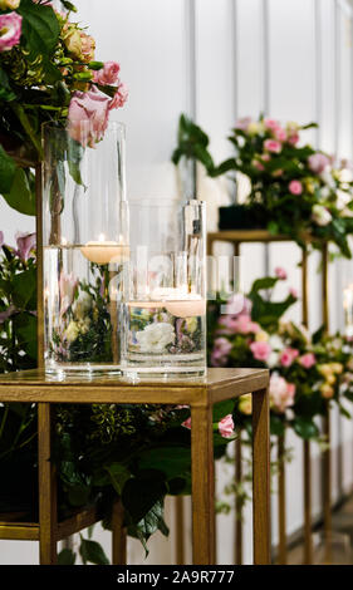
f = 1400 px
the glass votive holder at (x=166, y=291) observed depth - 157 cm.
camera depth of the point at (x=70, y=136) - 165 cm.
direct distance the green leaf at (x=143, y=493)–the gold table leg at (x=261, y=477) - 15 cm.
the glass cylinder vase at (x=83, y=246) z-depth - 163 cm.
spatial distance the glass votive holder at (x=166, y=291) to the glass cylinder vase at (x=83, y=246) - 13 cm.
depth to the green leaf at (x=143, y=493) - 170 cm.
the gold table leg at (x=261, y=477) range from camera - 171 cm.
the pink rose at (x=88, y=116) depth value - 166 cm.
